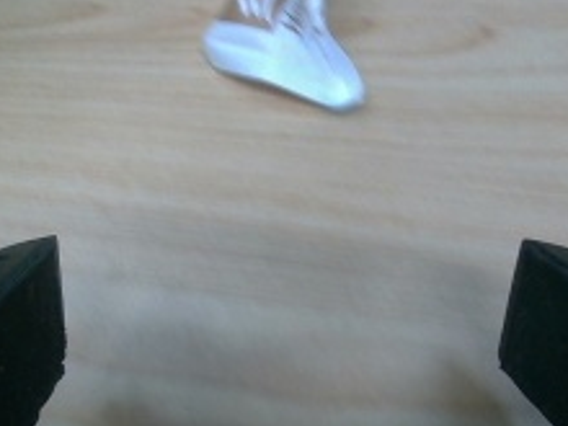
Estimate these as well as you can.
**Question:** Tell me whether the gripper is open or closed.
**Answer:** It's open.

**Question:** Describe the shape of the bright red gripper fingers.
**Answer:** They're black, not red, and angular.

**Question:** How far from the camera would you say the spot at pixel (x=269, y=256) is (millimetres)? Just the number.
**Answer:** 124

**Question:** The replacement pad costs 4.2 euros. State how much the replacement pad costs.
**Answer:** The replacement pad costs 4.2 euros.

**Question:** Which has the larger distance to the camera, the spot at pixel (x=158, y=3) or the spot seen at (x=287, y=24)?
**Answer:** spot at pixel (x=158, y=3)

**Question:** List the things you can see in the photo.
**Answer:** A shiny whitish object, a light wood-grain surface and two dark gripper fingers are in view.

